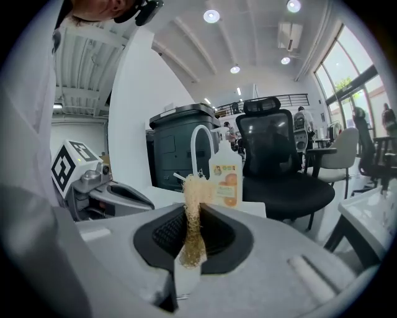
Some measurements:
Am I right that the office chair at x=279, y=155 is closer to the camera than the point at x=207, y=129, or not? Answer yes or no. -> no
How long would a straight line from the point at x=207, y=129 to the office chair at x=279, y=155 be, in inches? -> It comes to 27 inches.
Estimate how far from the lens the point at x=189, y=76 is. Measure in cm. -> I'd say 463 centimetres.
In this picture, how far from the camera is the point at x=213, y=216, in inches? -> The camera is 3 inches from the point at x=213, y=216.
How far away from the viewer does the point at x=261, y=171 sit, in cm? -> It's 70 centimetres away.
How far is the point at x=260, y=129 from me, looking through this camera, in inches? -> Roughly 28 inches from the viewpoint.
